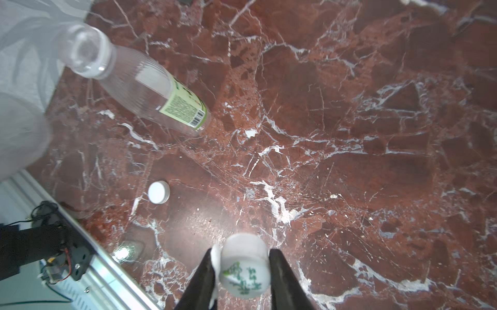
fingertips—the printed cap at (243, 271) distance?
~1.6 cm

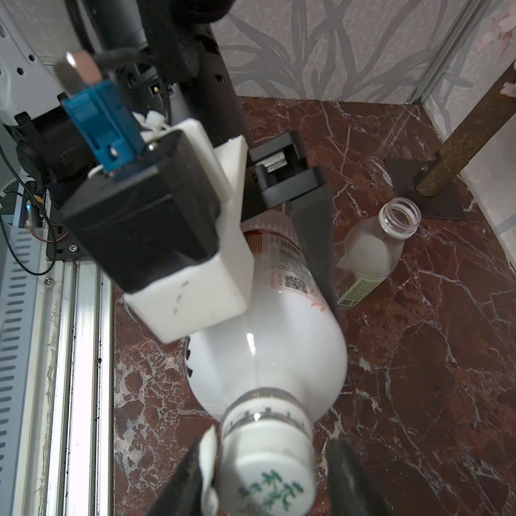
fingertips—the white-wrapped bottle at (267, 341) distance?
~3.6 cm

